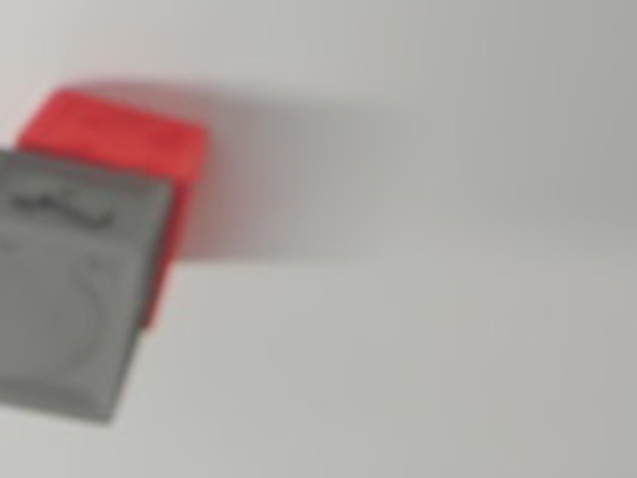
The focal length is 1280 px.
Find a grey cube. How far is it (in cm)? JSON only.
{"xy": [46, 241], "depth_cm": 34.1}
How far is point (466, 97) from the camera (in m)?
0.434
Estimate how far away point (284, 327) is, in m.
0.462
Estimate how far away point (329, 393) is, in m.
0.470
